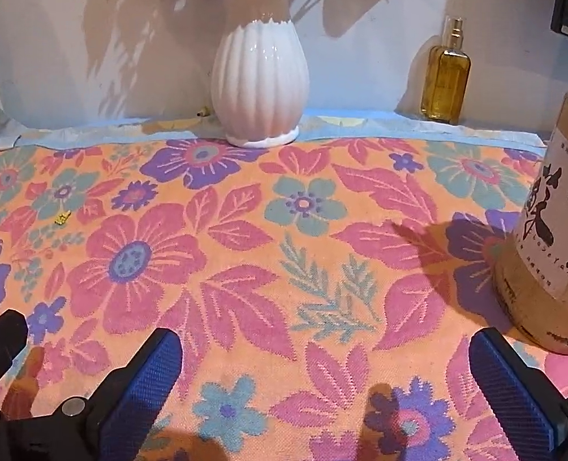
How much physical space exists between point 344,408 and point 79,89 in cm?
48.0

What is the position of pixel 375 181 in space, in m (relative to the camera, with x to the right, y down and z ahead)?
(0.071, -0.038, 0.262)

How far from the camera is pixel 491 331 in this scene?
9.0 centimetres

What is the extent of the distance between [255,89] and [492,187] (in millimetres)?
218

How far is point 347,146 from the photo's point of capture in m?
0.298

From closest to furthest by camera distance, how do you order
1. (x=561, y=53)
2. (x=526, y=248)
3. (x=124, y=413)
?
(x=124, y=413), (x=526, y=248), (x=561, y=53)

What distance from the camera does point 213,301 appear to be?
184 mm

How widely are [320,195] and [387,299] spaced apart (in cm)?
10.0

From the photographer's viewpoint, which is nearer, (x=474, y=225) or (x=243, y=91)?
(x=474, y=225)

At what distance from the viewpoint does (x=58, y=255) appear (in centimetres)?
21.4

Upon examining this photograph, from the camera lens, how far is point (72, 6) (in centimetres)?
31.3

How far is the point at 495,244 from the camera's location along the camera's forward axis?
209 mm

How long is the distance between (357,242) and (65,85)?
43.9cm

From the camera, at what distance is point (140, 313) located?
0.177m

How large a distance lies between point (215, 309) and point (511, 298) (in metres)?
0.163

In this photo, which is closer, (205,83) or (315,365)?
(315,365)

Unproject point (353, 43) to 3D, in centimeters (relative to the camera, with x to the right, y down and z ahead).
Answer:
(7.5, -21.7, 35.6)

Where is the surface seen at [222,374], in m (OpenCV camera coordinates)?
(-0.030, 0.067, 0.151)

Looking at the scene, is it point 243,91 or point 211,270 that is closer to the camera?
point 211,270

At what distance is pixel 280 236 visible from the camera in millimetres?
222

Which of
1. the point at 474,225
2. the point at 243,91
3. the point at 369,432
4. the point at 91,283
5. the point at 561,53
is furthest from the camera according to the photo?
the point at 561,53

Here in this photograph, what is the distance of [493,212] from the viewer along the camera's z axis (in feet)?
0.772

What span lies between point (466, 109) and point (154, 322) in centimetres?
43.3
